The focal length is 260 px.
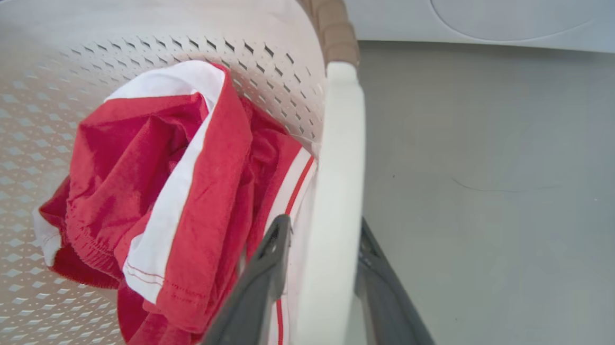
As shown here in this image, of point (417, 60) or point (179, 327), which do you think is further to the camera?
point (417, 60)

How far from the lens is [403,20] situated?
0.183 m

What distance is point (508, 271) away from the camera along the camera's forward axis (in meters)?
0.179

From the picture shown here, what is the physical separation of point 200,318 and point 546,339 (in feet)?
0.755

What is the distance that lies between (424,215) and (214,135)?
6.34 inches

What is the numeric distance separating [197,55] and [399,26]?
5.58 inches

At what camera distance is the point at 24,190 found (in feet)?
0.657

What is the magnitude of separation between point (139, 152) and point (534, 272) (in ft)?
0.916

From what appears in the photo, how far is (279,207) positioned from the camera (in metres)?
0.180

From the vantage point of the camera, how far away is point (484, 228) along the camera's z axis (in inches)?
7.38

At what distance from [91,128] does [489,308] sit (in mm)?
300

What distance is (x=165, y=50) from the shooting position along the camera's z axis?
0.522 feet

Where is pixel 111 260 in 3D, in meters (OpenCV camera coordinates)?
(-0.128, 0.058, 0.171)

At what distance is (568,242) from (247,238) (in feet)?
0.728

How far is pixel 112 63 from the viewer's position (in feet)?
0.570

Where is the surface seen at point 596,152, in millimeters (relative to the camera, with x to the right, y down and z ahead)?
(207, -14, 176)

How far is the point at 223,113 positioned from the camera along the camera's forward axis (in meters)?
0.158

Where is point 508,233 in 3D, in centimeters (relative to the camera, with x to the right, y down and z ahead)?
(14.5, 4.4, 18.3)

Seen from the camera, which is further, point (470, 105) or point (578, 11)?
point (470, 105)

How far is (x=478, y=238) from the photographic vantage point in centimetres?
18.7
